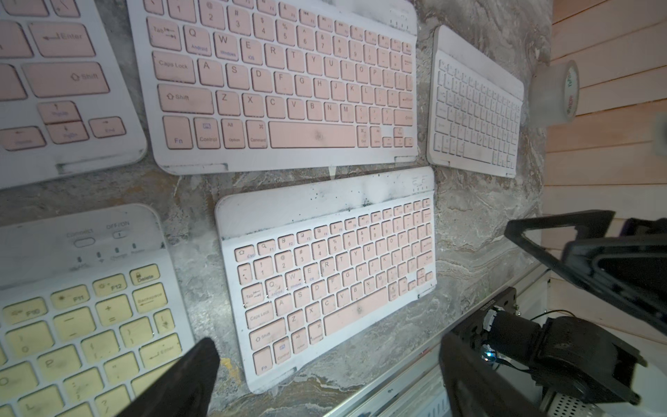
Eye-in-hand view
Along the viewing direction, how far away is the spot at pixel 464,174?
32.5 cm or so.
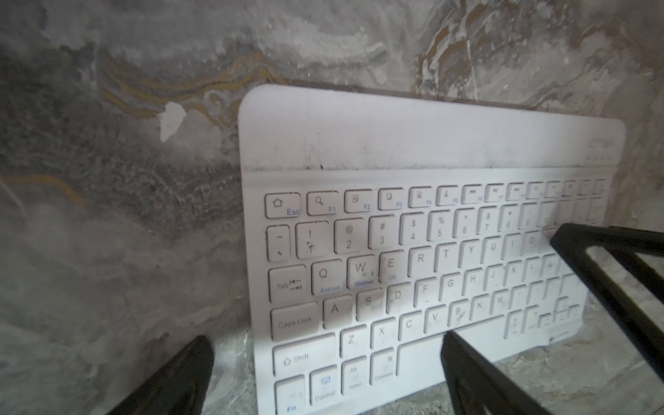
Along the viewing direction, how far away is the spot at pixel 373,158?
10.1 cm or so.
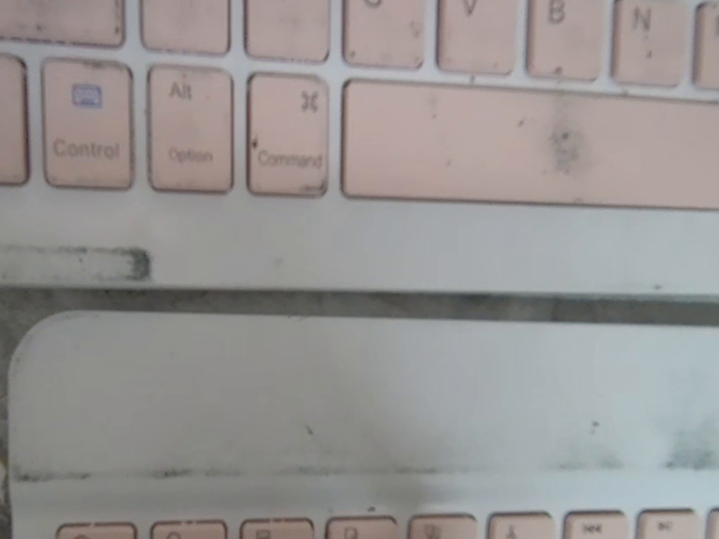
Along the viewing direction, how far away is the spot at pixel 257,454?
10.7 cm or so.
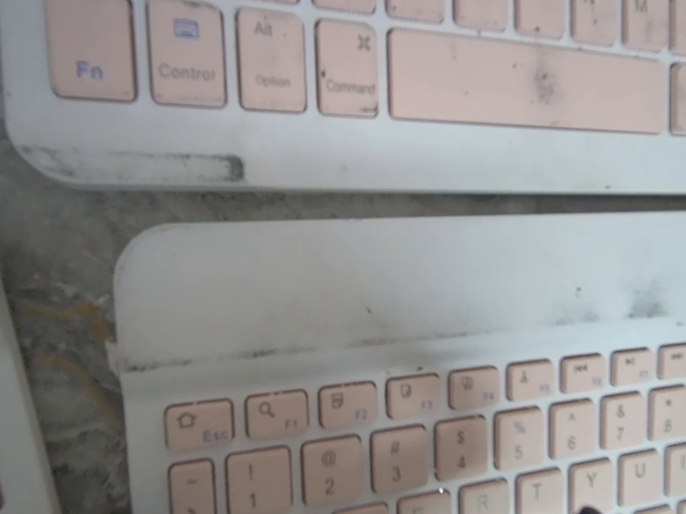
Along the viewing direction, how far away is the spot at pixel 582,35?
11.4 cm or so.
